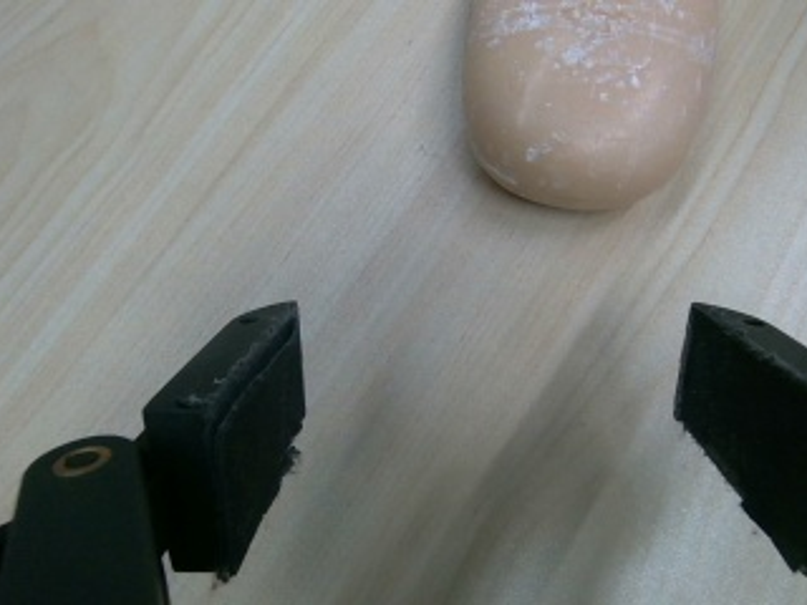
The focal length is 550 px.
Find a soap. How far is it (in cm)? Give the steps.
Location: (591, 97)
Edges: (465, 105), (704, 105)
Size in the image = 704 − 465 = 239 px
Real size ≈ 5.3 cm
Distance from the camera = focal length × real size ÷ size in the image = 550 × 5.3 ÷ 239 = 12.2 cm
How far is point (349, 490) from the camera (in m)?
0.125
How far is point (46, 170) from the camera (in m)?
0.146
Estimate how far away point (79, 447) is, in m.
0.066
